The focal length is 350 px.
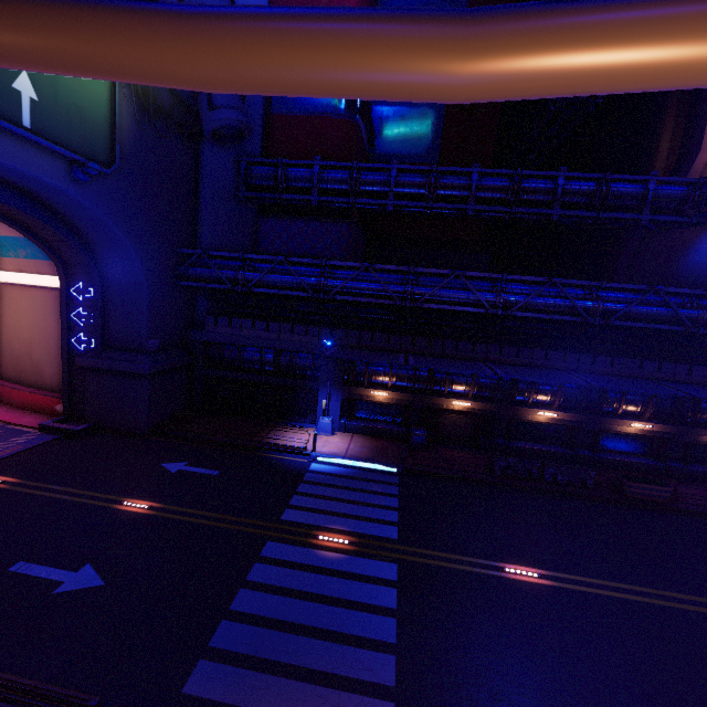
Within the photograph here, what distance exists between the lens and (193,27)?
0.63m

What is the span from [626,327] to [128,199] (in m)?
27.5

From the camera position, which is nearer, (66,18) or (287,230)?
(66,18)

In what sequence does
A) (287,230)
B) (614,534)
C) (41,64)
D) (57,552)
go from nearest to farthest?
(41,64) → (57,552) → (614,534) → (287,230)

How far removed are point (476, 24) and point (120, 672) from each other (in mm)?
11813

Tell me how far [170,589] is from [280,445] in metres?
10.1

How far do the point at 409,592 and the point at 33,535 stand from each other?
1239 cm

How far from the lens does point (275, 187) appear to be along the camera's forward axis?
23.4 m

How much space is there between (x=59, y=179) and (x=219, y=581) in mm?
16040

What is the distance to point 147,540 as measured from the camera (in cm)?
1193

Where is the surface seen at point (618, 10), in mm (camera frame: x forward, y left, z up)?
(544, -407, 528)

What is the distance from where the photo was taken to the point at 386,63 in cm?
61

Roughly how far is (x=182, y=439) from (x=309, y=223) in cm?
1620

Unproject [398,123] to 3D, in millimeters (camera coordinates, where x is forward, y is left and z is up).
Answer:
(31312, -3963, 20402)

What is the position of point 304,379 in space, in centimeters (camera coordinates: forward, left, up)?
(2319, 322, -170)

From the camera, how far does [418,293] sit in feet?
65.2

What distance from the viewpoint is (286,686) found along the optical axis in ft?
25.8

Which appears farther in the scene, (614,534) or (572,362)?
(572,362)

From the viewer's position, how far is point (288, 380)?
75.2ft

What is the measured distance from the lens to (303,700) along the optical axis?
762 centimetres

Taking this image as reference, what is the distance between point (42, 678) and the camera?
24.9 feet

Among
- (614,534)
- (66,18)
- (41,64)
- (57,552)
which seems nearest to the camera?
(66,18)

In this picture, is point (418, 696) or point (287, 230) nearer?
point (418, 696)
